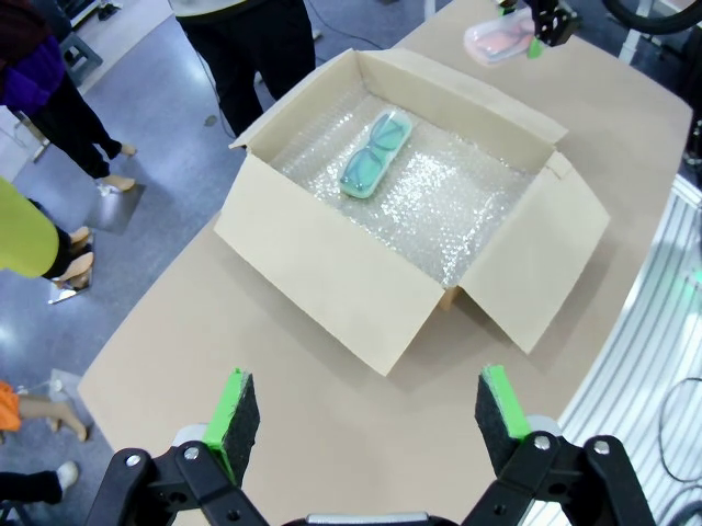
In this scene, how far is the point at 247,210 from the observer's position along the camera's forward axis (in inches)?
21.30

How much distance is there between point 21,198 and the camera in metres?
1.232

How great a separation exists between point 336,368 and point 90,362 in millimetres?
1669

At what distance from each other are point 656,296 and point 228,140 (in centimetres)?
194.8

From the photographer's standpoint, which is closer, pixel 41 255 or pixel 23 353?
pixel 41 255

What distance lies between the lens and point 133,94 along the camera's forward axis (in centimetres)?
230.7

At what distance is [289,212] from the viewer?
51.0cm

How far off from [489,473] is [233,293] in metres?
0.435

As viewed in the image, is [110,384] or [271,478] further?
[110,384]

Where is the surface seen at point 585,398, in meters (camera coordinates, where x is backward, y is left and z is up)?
(-0.560, -0.390, -0.215)

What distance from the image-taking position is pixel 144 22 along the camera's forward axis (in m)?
2.580

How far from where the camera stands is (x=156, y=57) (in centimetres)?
244.2

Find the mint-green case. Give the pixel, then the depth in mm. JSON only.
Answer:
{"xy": [377, 152], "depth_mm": 592}

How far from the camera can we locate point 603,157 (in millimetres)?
564

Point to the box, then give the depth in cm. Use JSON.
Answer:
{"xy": [328, 283], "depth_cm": 48.5}

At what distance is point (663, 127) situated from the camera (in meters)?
0.569

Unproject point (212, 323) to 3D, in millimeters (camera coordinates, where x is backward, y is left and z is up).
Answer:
(-560, 204, -81)

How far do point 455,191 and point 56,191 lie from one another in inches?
103.34

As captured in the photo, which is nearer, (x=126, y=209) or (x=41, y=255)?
(x=41, y=255)
